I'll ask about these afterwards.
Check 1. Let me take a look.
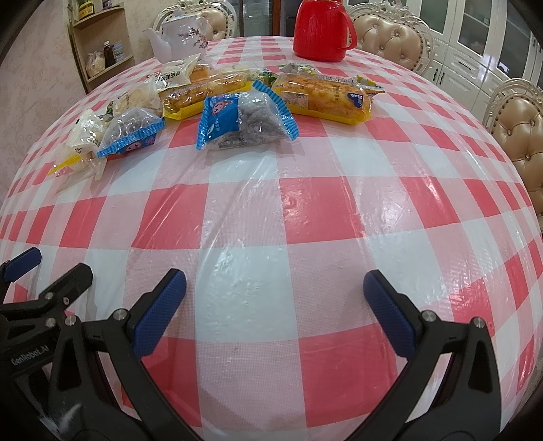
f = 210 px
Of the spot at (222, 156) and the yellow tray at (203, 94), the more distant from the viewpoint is the yellow tray at (203, 94).
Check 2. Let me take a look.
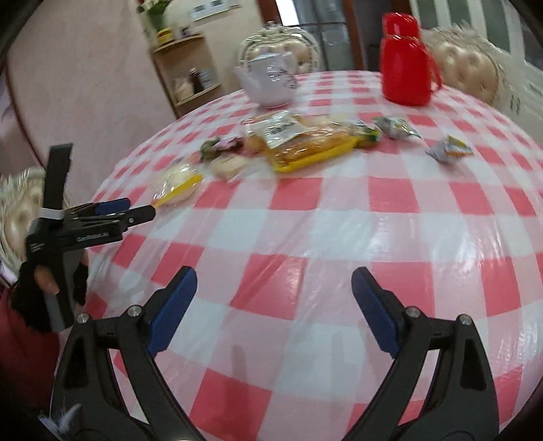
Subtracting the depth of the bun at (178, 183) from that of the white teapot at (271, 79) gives 0.166 m.
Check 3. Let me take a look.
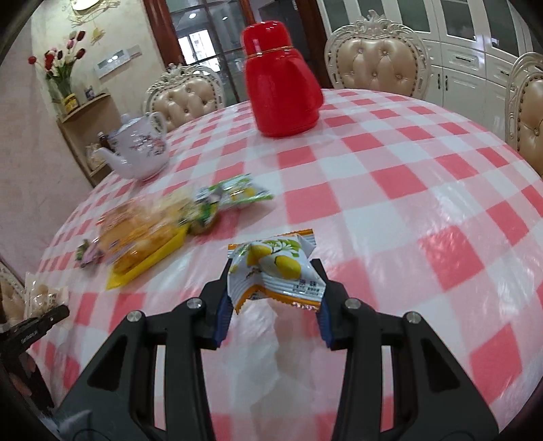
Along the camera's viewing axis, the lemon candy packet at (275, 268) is 0.098 m out.
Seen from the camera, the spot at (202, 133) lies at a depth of 0.569 m.
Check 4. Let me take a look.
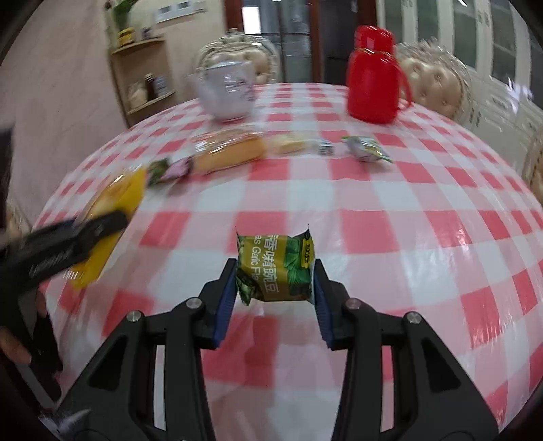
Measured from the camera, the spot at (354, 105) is 0.410 m away.
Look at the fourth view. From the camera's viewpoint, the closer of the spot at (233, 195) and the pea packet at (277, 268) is the pea packet at (277, 268).
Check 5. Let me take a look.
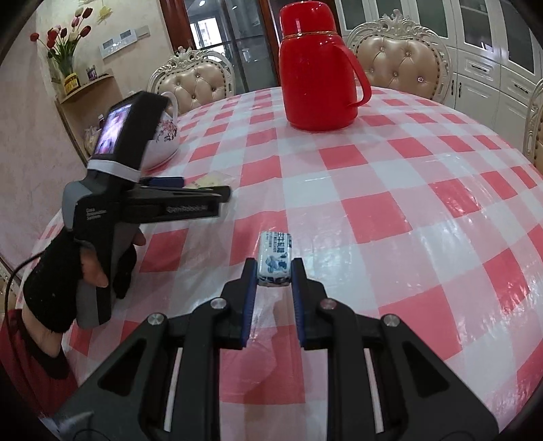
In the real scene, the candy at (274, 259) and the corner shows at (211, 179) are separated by 0.203 m, point to point.
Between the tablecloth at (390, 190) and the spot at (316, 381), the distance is 0.191 m.
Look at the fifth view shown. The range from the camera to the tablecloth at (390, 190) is 0.198 m.
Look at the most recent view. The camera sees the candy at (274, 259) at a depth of 0.120 m.
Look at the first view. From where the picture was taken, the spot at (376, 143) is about 0.197 m away.
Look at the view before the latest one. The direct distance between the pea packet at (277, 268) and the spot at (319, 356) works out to 0.074 m.
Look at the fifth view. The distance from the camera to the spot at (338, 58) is 0.247 m.
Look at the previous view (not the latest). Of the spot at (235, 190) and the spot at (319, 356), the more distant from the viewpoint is the spot at (235, 190).
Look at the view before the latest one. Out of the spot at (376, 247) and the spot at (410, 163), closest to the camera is the spot at (376, 247).
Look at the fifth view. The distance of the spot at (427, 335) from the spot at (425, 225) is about 0.100 m.
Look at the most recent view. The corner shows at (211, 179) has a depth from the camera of 0.286 m.
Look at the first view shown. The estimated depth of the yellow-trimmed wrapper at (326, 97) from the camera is 0.195 m.
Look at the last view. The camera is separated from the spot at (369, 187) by 0.208 m.
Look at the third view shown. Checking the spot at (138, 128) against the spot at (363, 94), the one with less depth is the spot at (138, 128).
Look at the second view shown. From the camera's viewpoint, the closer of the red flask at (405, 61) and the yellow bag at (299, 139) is the yellow bag.
